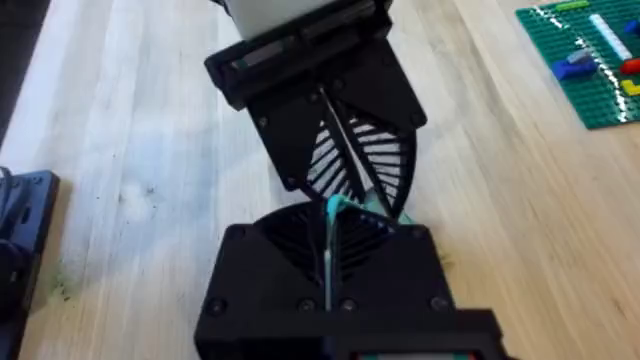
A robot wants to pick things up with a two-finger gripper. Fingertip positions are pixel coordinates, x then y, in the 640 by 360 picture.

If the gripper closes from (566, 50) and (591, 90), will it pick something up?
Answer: Yes

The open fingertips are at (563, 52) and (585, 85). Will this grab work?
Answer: Yes

